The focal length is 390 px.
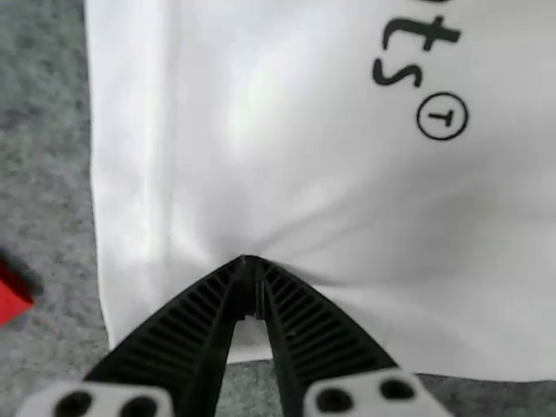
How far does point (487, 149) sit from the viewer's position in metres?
0.105

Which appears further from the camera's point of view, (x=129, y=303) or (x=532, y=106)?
(x=129, y=303)

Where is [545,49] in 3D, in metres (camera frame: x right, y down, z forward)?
(0.067, -0.037, 0.094)

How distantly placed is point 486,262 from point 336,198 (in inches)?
2.08

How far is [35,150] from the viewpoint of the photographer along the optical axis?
0.345ft

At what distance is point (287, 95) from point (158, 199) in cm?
4.6

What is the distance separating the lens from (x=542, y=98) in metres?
0.099

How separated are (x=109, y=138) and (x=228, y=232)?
0.041m

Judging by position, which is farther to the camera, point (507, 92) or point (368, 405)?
point (507, 92)

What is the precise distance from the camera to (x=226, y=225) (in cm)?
11.5

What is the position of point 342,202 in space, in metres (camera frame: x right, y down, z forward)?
(0.021, 0.000, 0.111)

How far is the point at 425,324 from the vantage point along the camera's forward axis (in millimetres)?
133

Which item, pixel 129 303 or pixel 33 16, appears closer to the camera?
pixel 33 16

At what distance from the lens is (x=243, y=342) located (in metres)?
0.133

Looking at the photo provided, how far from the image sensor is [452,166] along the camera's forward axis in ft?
0.353

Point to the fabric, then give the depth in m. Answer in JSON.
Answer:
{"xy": [304, 130], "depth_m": 0.102}

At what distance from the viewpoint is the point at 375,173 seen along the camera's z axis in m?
0.107

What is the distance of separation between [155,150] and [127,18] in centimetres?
3.2
